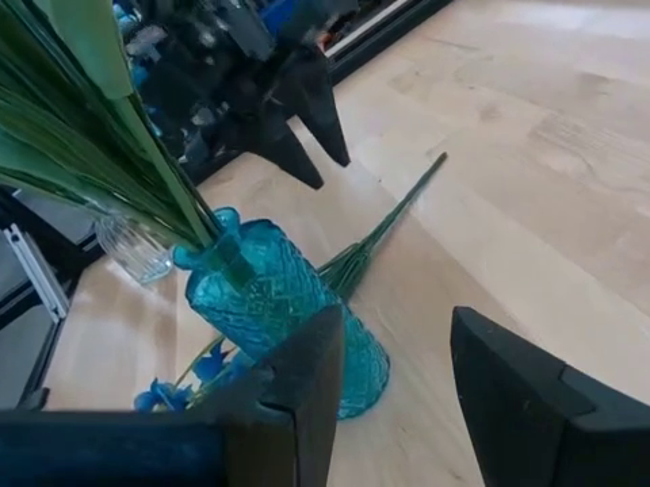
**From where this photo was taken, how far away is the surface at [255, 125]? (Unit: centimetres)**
~34.6 cm.

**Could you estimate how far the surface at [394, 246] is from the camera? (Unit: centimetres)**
~32.8 cm.

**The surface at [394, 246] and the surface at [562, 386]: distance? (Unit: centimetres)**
~26.6 cm.

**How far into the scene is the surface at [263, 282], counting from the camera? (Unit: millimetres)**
~200 mm.

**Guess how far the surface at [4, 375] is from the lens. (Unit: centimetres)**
~57.1 cm.

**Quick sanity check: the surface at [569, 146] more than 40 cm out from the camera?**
No.

